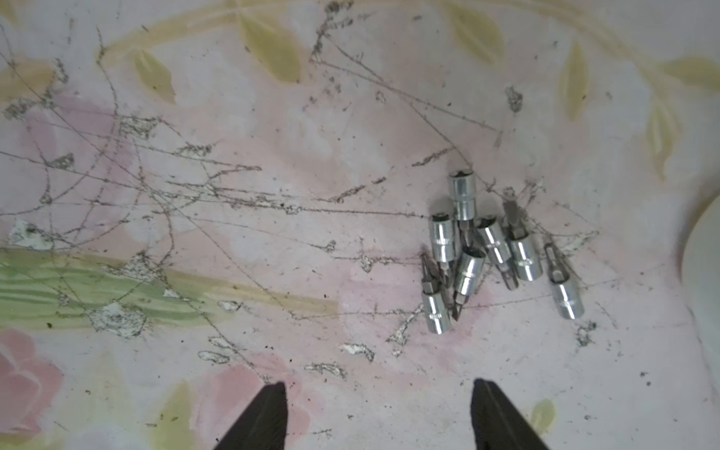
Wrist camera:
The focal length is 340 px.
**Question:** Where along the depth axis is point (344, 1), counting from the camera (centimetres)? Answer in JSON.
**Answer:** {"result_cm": 12.7}

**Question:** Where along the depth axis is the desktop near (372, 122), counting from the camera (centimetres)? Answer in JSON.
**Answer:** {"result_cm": 14.0}

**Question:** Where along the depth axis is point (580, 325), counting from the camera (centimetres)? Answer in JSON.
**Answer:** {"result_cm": 16.2}

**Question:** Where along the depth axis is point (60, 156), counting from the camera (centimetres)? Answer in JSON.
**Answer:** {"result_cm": 15.5}

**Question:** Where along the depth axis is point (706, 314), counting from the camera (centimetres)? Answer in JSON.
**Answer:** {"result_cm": 13.5}

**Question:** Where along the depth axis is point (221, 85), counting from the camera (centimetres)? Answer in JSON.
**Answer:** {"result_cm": 14.0}

